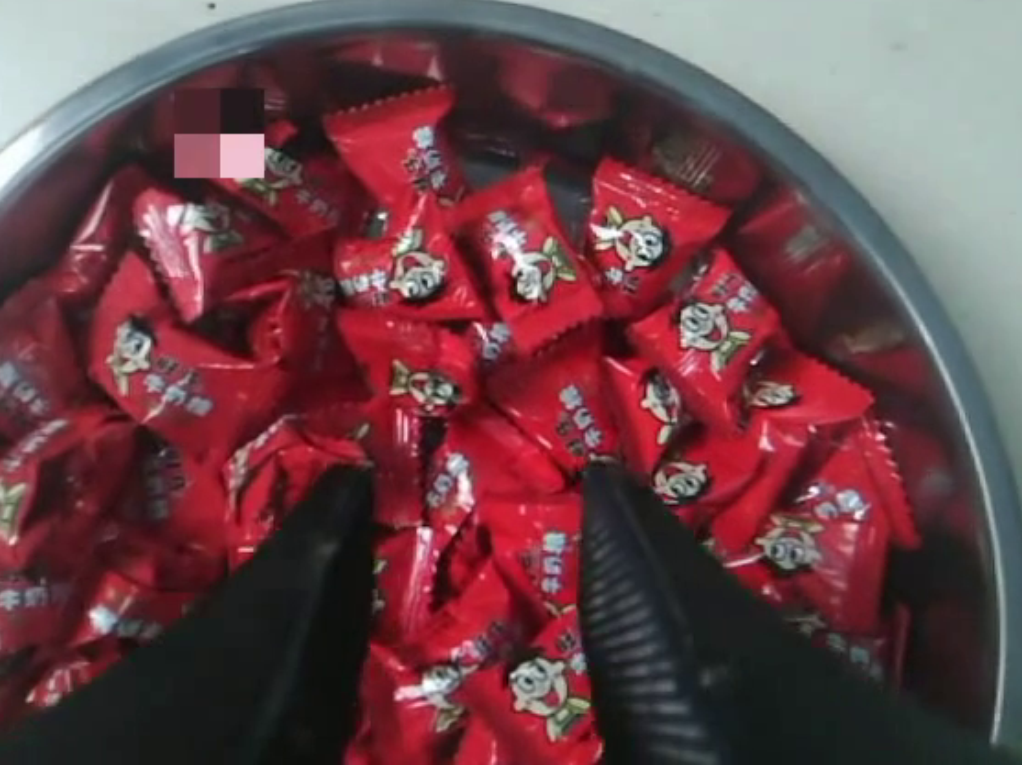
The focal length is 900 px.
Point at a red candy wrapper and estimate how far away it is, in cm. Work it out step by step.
Location: (648, 224)
Opposite edges: (607, 314), (666, 184)
Span in the image = √((666 - 607)² + (314 - 184)²) = 143 px
Physical span ≈ 3.1 cm
Depth = focal length × physical span / span in the image = 900 × 3.1 / 143 = 19.5 cm
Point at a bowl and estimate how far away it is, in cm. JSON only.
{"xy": [567, 87], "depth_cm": 19.7}
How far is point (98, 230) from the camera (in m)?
0.191
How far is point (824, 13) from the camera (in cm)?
22.6
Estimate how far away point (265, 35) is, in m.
0.186
